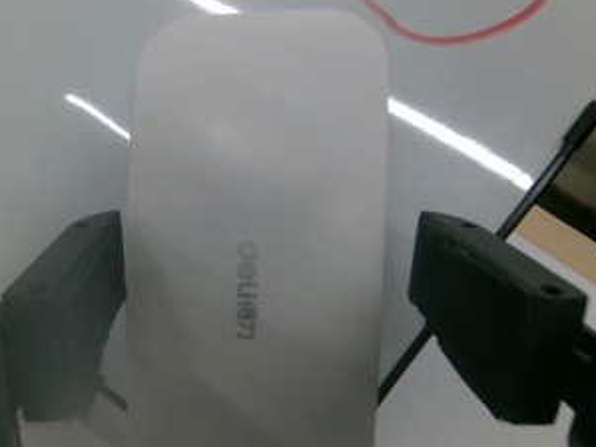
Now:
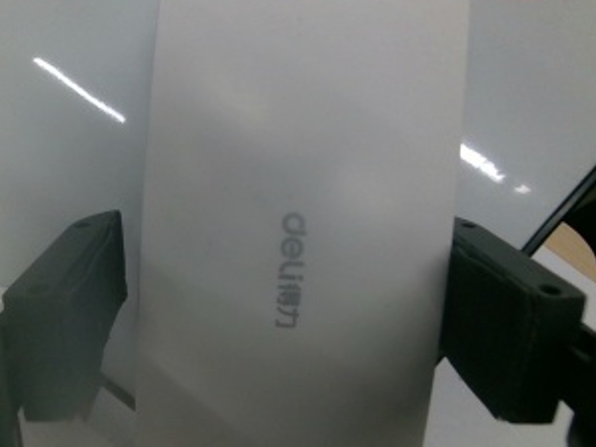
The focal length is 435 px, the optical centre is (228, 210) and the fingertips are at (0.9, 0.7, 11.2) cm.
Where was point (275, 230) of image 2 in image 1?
[232, 256]
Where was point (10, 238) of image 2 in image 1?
[9, 251]
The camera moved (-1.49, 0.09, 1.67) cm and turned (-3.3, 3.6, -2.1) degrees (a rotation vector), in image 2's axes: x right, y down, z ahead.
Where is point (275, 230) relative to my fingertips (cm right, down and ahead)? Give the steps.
Match in image 1: (232, 256)
Lens distortion: small
Corrected for the turn = (232, 256) rotated by (3.3, -3.6, 2.1) degrees = (203, 230)
Disparity in x = 203 − 275 = -72 px
Pixels from centre = 203 − 228 = -25 px
Depth = (focal length × move right − pixels from centre × move ahead) / disparity = (435 × (-1.49) − (-25) × 1.67) / (-72) = (-648.15 − (-41.75)) / (-72) = -606.4 / (-72) = 8.4 cm
Right of the camera = (x − centre x) × depth / focal length = (275 − 228) × 8.4 / 435 = 0.9 cm
Down from the camera = (y − centre y) × depth / focal length = (230 − 210) × 8.4 / 435 = 0.4 cm
Offset = (right, down, depth) − fingertips = (0.9, 0.4, 8.4) − (0.9, 0.7, 11.2) = (0.0, -0.3, -2.8) cm
Between the fingers? maybe
